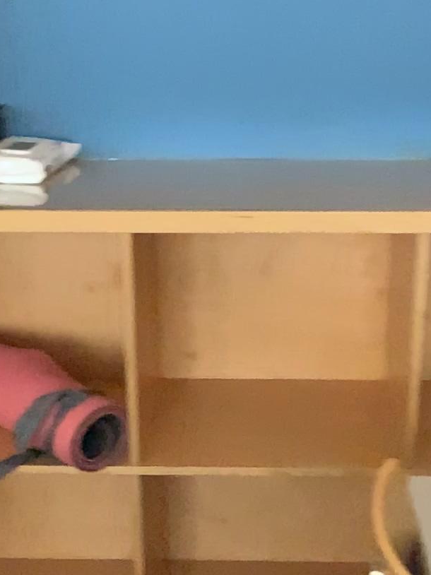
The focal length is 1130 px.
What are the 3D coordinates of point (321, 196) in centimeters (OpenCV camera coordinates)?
(20, -17, 217)

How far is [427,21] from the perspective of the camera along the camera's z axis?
2315 millimetres

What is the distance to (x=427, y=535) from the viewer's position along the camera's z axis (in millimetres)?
1601

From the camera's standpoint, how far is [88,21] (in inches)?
92.6

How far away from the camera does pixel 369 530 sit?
2652 millimetres

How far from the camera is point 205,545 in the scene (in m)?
2.70

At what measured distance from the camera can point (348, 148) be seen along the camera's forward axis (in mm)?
2402

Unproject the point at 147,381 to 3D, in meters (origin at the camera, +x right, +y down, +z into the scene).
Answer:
(-0.14, 0.20, 2.39)

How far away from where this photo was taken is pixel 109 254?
2.41 m

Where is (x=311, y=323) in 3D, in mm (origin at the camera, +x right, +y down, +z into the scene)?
(216, 81, 2528)

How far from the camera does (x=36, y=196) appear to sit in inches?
84.4

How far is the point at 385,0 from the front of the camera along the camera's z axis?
90.8 inches
